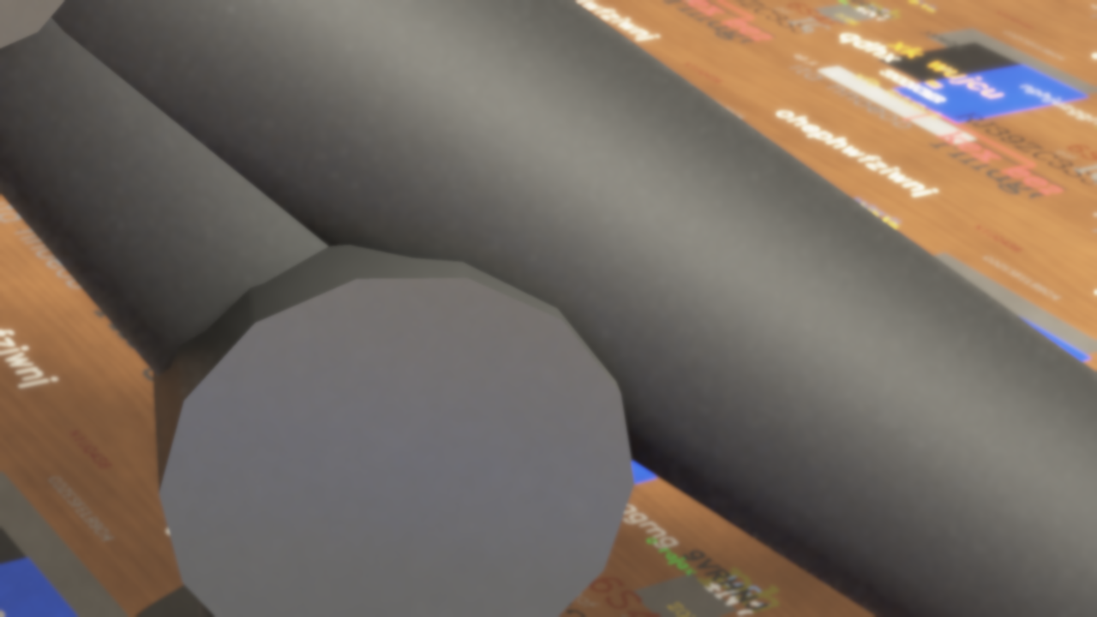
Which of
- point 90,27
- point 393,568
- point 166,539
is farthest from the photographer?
point 166,539

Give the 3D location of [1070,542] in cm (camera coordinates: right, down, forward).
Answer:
(12.6, 5.7, 59.9)

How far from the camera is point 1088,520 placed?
59.9 centimetres

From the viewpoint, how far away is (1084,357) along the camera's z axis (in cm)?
95.5

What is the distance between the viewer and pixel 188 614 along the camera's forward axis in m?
0.684

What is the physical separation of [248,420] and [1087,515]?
0.670 ft

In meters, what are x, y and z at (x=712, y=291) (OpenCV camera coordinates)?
(0.037, -0.004, 0.561)

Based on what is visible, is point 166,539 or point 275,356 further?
point 166,539

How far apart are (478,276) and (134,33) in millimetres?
92

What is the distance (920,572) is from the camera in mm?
599

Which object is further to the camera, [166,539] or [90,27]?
[166,539]

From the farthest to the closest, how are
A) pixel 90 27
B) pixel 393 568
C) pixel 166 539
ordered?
pixel 166 539, pixel 393 568, pixel 90 27

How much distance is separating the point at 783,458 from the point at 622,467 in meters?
0.039

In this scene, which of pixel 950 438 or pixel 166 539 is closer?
pixel 950 438

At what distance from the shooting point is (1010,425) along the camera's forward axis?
59.2cm

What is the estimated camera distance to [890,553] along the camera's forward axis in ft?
1.955

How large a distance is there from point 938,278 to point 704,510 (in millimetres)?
244

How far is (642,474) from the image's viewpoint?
0.845 metres

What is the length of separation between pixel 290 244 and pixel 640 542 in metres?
0.280

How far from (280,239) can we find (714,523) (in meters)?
0.302

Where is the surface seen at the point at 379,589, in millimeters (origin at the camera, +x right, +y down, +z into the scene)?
(-39, 65, 577)

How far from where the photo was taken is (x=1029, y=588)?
0.601 metres

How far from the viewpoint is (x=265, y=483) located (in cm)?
55.9
